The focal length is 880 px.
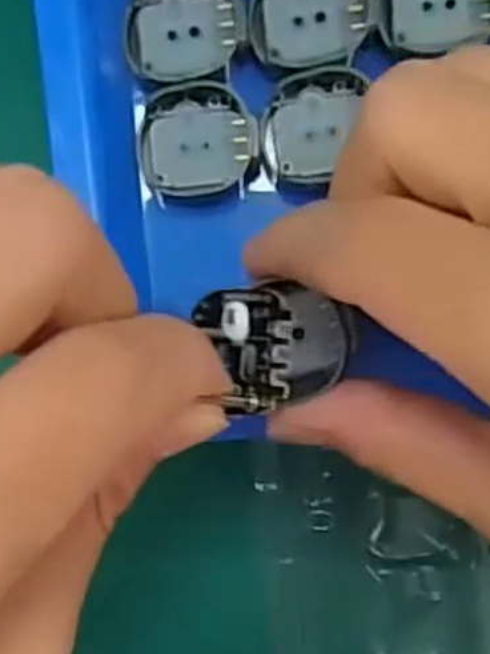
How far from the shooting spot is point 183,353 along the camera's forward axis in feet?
0.430

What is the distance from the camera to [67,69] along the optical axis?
207mm

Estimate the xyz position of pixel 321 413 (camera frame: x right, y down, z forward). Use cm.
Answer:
(1.5, 1.8, 17.5)

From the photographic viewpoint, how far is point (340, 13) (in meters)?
0.223

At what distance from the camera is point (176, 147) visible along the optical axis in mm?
222

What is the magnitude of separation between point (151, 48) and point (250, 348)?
97 millimetres

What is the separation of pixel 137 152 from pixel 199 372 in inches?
4.03

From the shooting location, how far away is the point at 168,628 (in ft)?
0.782

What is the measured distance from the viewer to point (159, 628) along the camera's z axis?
0.238 metres

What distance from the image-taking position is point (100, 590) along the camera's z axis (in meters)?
0.234

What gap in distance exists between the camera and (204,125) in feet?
0.730

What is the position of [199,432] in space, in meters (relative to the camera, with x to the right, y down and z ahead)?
(-0.008, 0.018, 0.144)

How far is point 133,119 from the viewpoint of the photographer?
0.730ft

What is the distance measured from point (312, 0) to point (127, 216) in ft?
0.214

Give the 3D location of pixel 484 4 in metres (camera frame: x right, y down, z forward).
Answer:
(0.054, -0.071, 0.222)
